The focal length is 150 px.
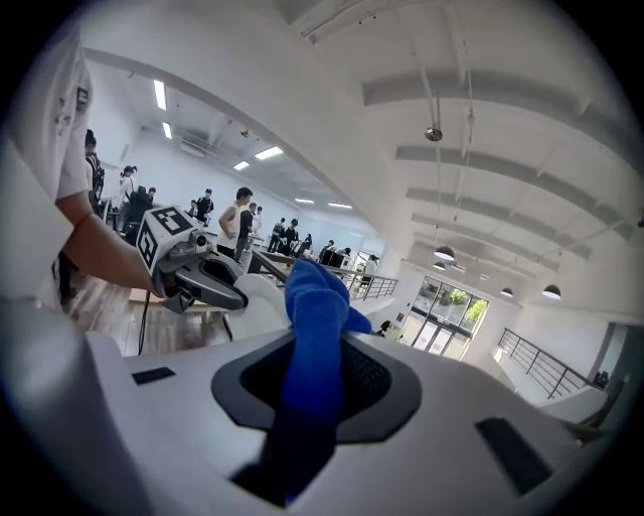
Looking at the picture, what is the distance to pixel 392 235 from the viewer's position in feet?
14.418

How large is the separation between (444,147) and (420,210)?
2569mm

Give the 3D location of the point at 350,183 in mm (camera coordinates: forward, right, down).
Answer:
(2232, 458, -1117)

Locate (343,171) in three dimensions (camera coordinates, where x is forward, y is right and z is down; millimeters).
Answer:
(2031, 321, -1207)

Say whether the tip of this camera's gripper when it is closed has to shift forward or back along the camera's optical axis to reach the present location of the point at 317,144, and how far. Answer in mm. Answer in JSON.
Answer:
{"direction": "forward", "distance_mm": 1459}

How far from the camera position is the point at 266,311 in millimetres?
168

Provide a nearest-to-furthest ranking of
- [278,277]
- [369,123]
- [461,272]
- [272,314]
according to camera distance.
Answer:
[272,314], [278,277], [369,123], [461,272]

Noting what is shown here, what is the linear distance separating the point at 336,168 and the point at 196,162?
5.307m

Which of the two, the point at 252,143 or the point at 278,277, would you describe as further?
the point at 252,143

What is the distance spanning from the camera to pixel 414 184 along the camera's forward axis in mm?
3504

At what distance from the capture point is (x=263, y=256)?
1509 mm

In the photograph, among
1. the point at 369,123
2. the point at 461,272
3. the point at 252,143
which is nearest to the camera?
the point at 369,123

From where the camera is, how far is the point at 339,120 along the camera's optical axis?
63.54 inches

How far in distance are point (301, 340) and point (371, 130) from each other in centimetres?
311.2

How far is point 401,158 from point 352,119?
157.2 cm

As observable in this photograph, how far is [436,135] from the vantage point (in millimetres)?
1117

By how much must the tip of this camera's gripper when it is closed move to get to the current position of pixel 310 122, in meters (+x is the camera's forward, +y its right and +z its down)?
(1.274, -0.115, -1.534)

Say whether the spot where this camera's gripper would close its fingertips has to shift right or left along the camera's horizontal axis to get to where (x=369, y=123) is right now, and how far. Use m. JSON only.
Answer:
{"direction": "right", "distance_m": 0.813}

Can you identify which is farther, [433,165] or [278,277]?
[433,165]

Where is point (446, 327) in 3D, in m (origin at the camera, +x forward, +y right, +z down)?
(5.318, 5.587, 3.209)

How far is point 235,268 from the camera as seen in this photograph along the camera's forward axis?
0.763 ft

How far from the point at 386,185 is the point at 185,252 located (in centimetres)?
368.1

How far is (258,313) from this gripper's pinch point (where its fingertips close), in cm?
10.1

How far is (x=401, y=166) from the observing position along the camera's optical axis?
9.802 feet

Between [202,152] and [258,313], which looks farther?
[202,152]

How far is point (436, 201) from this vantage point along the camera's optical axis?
337.5cm

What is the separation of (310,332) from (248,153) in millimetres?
6312
